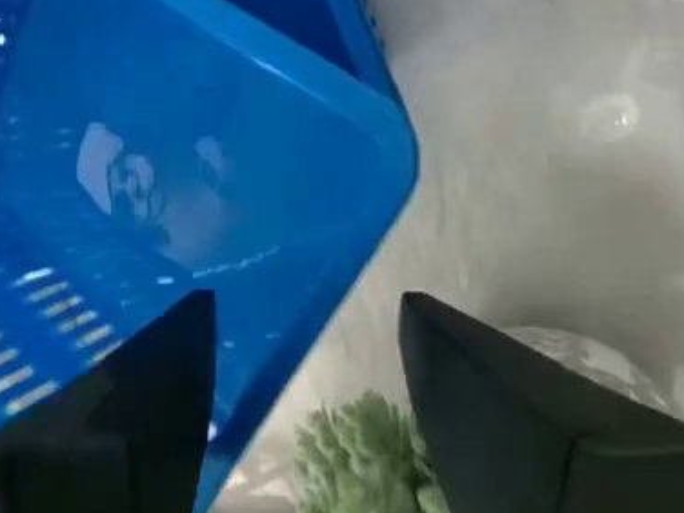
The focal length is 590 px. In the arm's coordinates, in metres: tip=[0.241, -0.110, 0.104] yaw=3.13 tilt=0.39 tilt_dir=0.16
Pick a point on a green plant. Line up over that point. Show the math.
Green plant: at (370, 462)
Where the gripper would land: (410, 142)
Error right in the image ≈ 0.010 m, ignoring height (the point only appears left of the landing spot because of the viewpoint)
Error up in the image ≈ -0.060 m
Image right, in the arm's axes = (cos(yaw), sin(yaw)) = (cos(3.13), sin(3.13)) = (-1.000, 0.012)
Image up, in the arm's axes = (-sin(yaw), cos(yaw)) = (-0.012, -1.000)
Move = error right × image right + error up × image up = 0.010 × (-1.000, 0.012) + (-0.060) × (-0.012, -1.000) = (-0.009, 0.060) m
Target = tip + move = (0.241, -0.110) + (-0.009, 0.060) = (0.232, -0.050) m
Distance to move = √((-0.009)² + 0.060²) = 0.061 m
Lined up before moving (within 0.02 m)? 0.061 ≥ 0.02, so no
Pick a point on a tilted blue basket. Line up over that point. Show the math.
Tilted blue basket: at (71, 153)
Where the gripper would land: (410, 142)
Error right in the image ≈ -0.138 m
Error up in the image ≈ -0.017 m
Image right, in the arm's axes = (cos(yaw), sin(yaw)) = (cos(3.13), sin(3.13)) = (-1.000, 0.012)
Image up, in the arm's axes = (-sin(yaw), cos(yaw)) = (-0.012, -1.000)
Move = error right × image right + error up × image up = -0.138 × (-1.000, 0.012) + (-0.017) × (-0.012, -1.000) = (0.138, 0.015) m
Target = tip + move = (0.241, -0.110) + (0.138, 0.015) = (0.379, -0.095) m
Distance to move = √(0.138² + 0.015²) = 0.139 m
Lined up before moving (within 0.02 m)? 0.139 ≥ 0.02, so no
